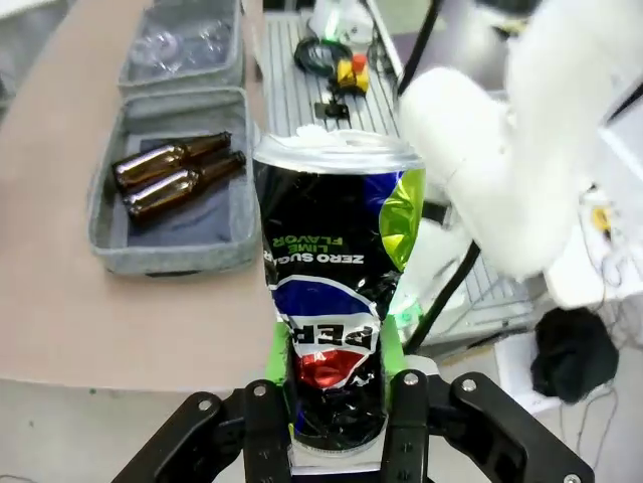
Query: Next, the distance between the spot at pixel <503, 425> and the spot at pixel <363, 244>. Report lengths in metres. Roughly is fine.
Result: approx 0.07 metres
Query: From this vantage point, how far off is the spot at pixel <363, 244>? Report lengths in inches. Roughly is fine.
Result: Estimated at 4 inches.
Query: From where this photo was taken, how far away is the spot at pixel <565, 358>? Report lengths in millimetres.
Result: About 843 millimetres.
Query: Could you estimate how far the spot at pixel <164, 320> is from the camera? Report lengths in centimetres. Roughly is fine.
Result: The spot at pixel <164, 320> sits about 45 centimetres away.
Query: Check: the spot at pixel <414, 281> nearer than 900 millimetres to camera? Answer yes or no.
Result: Yes.
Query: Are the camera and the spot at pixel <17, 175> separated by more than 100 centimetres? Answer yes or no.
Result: No.
